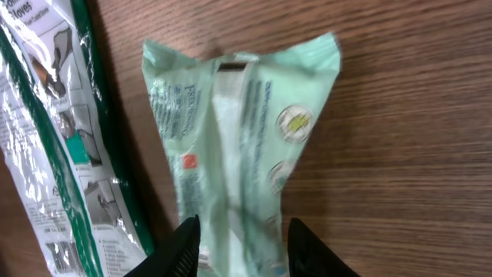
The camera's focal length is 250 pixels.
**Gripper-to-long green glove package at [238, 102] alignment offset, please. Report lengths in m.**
left 0.002 m; up 0.047 m

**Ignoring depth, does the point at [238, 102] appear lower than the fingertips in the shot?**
no

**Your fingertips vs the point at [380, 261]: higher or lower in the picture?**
higher

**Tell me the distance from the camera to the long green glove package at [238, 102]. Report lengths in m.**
approx. 0.085 m

